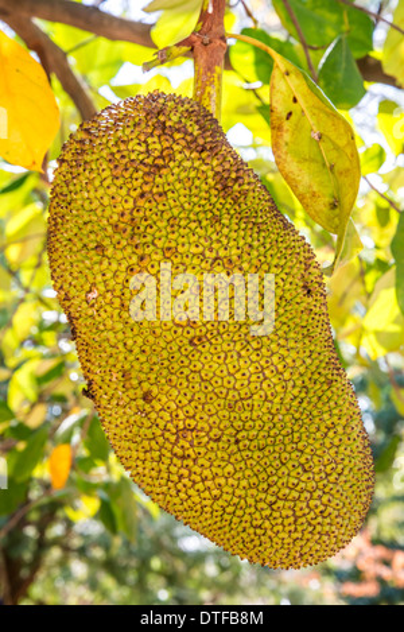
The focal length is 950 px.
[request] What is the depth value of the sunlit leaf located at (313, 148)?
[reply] The depth of the sunlit leaf located at (313, 148) is 74.8 cm.
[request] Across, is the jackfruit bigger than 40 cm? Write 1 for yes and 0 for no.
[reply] 0
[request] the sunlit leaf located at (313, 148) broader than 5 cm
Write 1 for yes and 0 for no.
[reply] 1
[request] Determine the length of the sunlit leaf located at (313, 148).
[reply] The estimated length of the sunlit leaf located at (313, 148) is 15.3 cm.
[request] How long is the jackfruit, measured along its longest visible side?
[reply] The estimated length of the jackfruit is 36.1 cm.
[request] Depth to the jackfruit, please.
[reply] Seen from the camera, the jackfruit lies at a depth of 68.0 cm.
